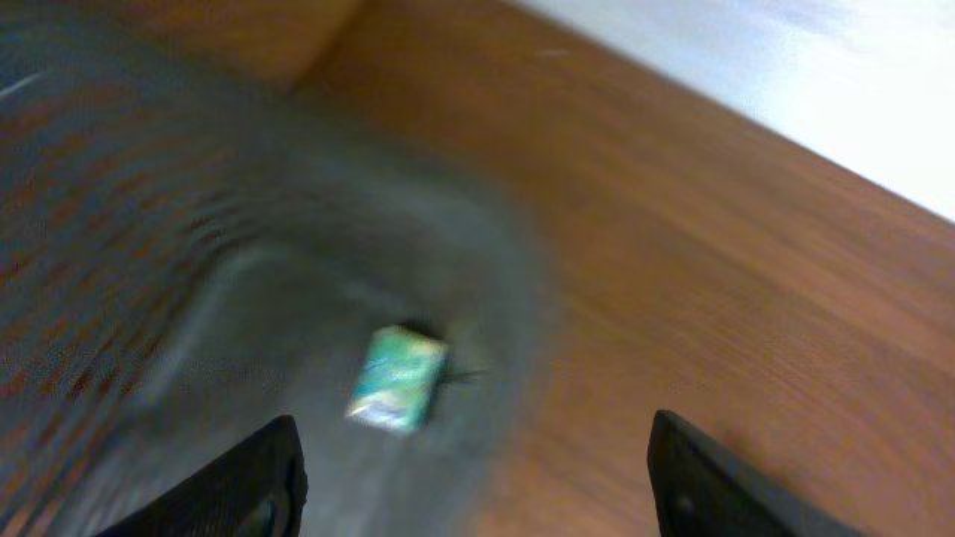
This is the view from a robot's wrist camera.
Query: Drag the grey slatted basket at column 230, row 233 horizontally toward the nearest side edge of the frame. Which of its sides is at the back, left or right?
Result: Right.
Query: If a vertical line through the gripper splits the frame and I delete the piece lacking the green packet at column 406, row 355, is it the left or right piece that gets deleted?
Result: Right.
